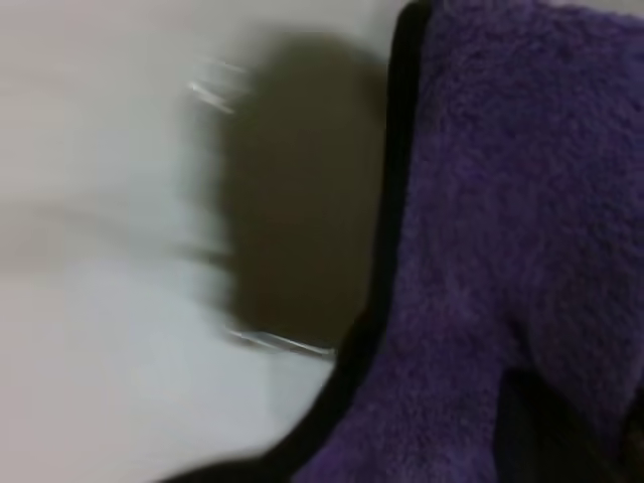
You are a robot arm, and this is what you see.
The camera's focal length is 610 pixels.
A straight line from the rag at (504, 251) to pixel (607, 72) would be 4 cm long.
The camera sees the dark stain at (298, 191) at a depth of 15 cm.
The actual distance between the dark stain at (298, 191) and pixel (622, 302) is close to 8 cm.
